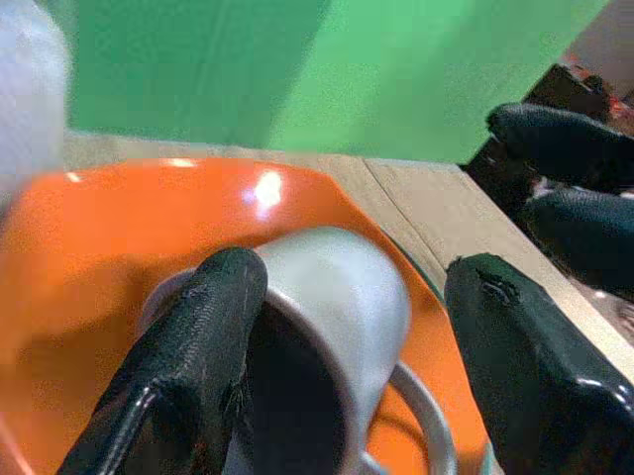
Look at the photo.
Q: Find the distance between the surface at x=253, y=107 and the camera.
A: 31.4 centimeters
Q: Find the distance between the surface at x=281, y=29 and the camera.
A: 27.2 centimeters
Q: Find the distance between the surface at x=459, y=235 and the camera.
A: 45.0 centimeters
Q: Find the distance between the surface at x=149, y=337 and the camera.
A: 6.5 centimeters
Q: Find the distance between the surface at x=264, y=182 and the camera.
A: 23.0 centimeters
